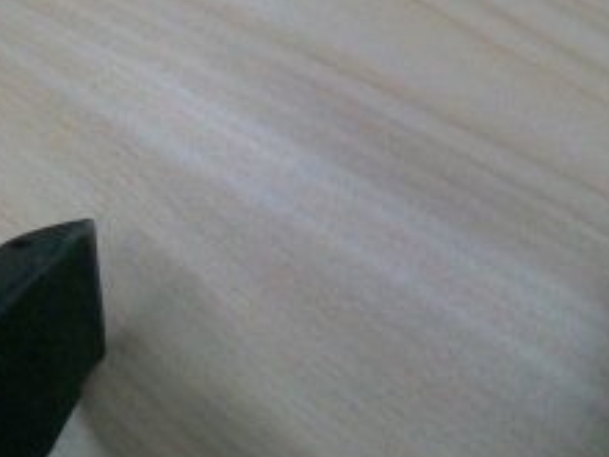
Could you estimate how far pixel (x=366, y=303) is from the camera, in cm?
10.2 cm
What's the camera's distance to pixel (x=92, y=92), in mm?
122 mm
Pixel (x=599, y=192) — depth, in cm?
10.9 cm
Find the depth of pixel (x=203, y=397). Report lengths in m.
0.096 m
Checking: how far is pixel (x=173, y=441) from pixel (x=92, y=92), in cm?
7.0 cm
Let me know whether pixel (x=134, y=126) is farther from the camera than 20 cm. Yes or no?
no
